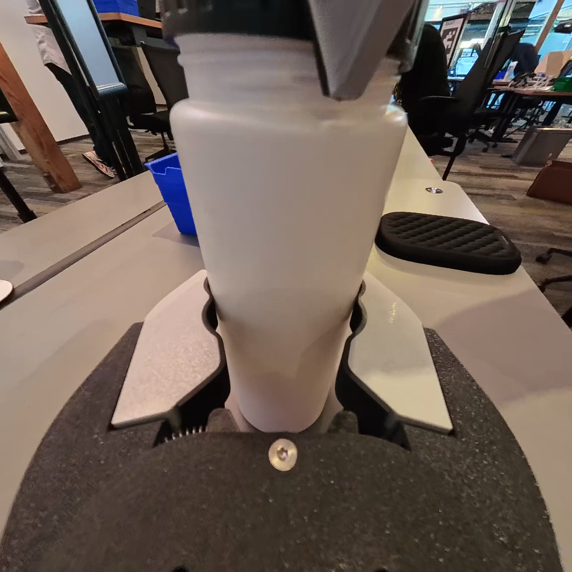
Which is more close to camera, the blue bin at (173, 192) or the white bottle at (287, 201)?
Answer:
The white bottle
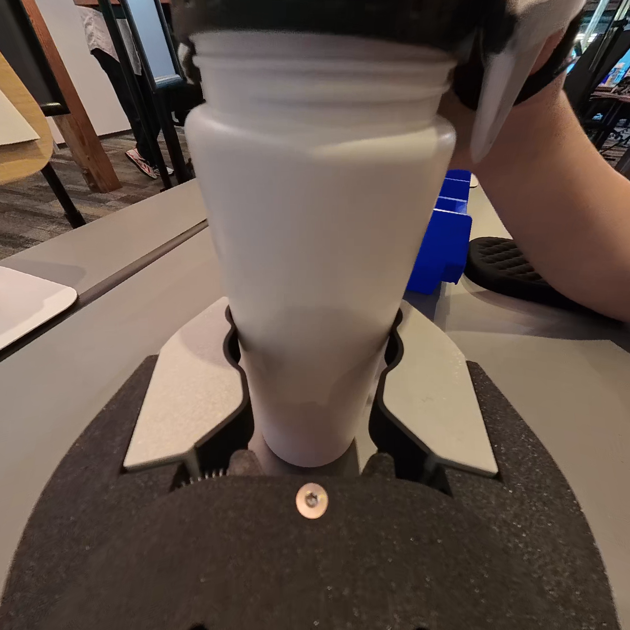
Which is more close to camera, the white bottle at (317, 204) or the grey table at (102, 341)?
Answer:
The white bottle
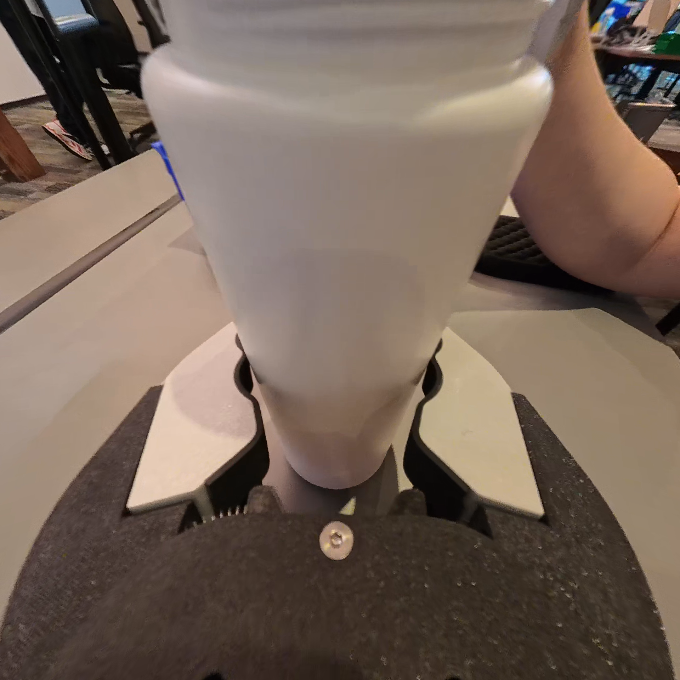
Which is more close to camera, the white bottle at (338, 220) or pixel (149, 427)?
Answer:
The white bottle at (338, 220)
